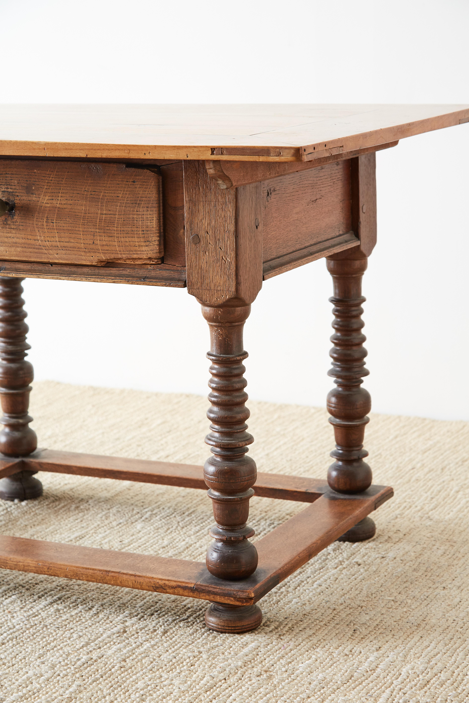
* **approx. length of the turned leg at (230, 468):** 0.49 m
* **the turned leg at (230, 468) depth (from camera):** 2.21 m
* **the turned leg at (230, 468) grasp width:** 0.08 m
